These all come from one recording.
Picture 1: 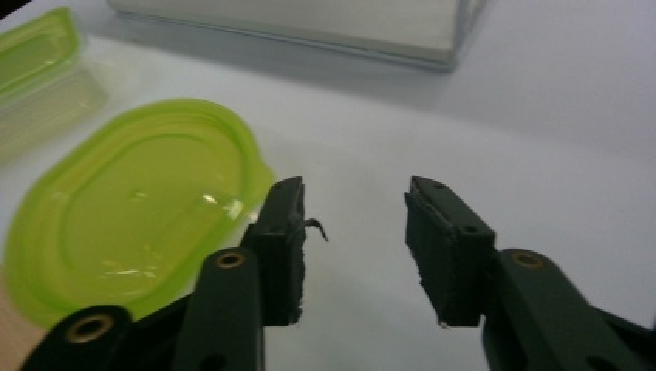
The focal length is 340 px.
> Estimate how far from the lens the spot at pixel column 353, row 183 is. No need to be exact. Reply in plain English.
The spot at pixel column 353, row 183 has a depth from the camera of 8 inches.
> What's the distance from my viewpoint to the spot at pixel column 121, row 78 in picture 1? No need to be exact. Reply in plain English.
The spot at pixel column 121, row 78 in picture 1 lies at roughly 12 inches from the camera.
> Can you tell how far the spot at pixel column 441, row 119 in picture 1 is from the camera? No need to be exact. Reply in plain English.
The distance from the camera to the spot at pixel column 441, row 119 in picture 1 is 8 inches.
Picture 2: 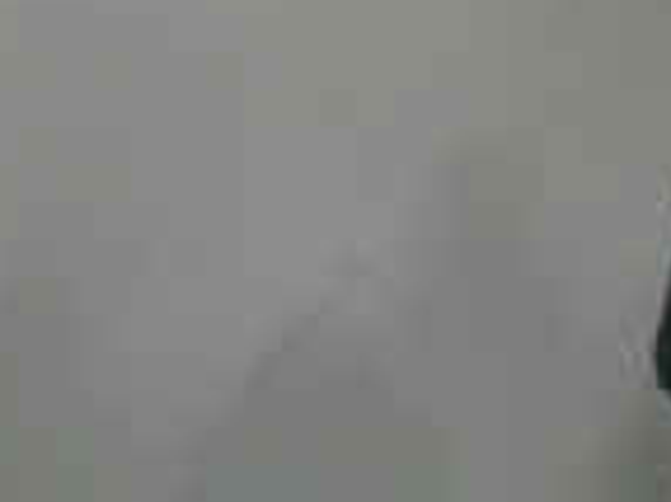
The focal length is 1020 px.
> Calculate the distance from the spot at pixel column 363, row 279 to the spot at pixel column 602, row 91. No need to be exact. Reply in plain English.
The Euclidean distance from the spot at pixel column 363, row 279 to the spot at pixel column 602, row 91 measures 2 inches.
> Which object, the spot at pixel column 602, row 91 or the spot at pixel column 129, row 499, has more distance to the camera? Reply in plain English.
Depth comparison of the spot at pixel column 602, row 91 and the spot at pixel column 129, row 499: the farther is the spot at pixel column 602, row 91.
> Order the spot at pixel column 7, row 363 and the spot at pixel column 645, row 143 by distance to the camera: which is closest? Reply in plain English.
Measured from the camera, the closer of the spot at pixel column 7, row 363 and the spot at pixel column 645, row 143 is the spot at pixel column 7, row 363.
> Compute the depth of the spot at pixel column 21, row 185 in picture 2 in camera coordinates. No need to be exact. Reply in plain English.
The estimated depth of the spot at pixel column 21, row 185 in picture 2 from the camera is 5 inches.
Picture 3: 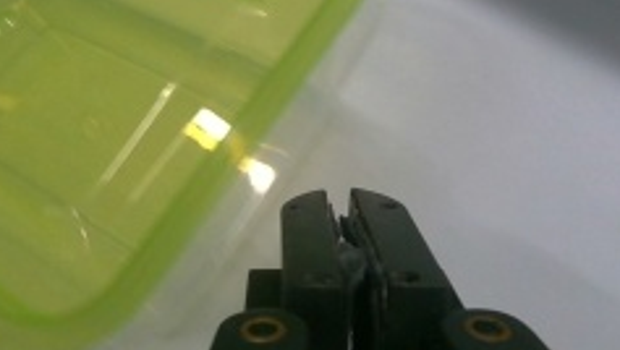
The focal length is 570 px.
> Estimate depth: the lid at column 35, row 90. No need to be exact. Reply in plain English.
Measured from the camera, the lid at column 35, row 90 is 7 inches away.
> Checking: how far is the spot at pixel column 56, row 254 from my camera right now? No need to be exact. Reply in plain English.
The distance from the camera to the spot at pixel column 56, row 254 is 6 inches.
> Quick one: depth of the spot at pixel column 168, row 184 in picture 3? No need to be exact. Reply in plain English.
The z-distance from the camera to the spot at pixel column 168, row 184 in picture 3 is 6 inches.
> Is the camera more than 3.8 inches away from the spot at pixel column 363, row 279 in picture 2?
yep
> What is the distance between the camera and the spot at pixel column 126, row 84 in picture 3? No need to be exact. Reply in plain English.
The spot at pixel column 126, row 84 in picture 3 has a depth from the camera of 7 inches.
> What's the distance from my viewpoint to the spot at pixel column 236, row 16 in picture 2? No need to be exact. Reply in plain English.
Measured from the camera, the spot at pixel column 236, row 16 in picture 2 is 6 inches away.
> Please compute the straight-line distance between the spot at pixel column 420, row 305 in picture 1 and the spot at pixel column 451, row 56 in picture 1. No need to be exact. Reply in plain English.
A straight line from the spot at pixel column 420, row 305 in picture 1 to the spot at pixel column 451, row 56 in picture 1 would be 6 inches long.
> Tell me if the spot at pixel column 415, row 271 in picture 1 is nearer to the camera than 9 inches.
yep
